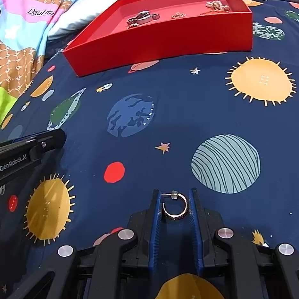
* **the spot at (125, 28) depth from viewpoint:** 337 millimetres
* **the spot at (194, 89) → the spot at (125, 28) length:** 257 millimetres
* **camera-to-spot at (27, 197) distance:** 178 millimetres
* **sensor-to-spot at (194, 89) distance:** 179 millimetres
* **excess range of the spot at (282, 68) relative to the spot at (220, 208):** 42 millimetres
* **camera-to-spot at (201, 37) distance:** 187 millimetres
